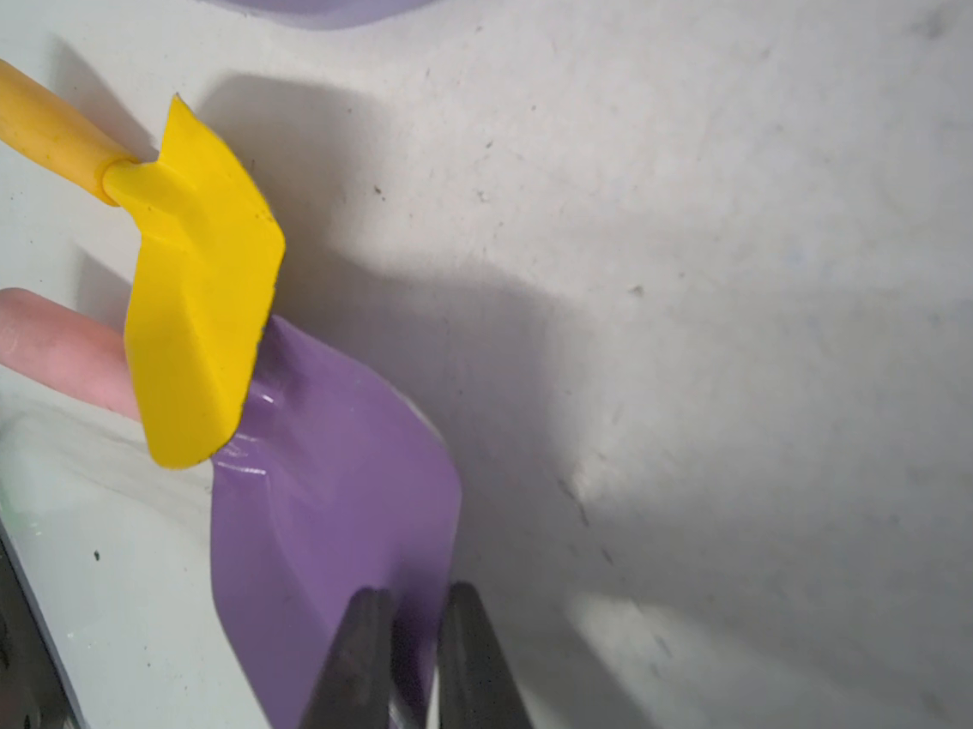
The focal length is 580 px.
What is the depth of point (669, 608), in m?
0.084
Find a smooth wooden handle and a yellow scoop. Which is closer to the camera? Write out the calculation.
Smooth wooden handle: pixel (33, 121), depth ≈ 19.3 cm
Yellow scoop: pixel (210, 235), depth ≈ 14.3 cm
Compare the depths: 14.3 < 19.3
Closer: yellow scoop
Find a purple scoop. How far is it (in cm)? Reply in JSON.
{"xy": [336, 482], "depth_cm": 11.5}
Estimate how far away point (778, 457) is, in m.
0.074
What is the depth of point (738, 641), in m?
0.078
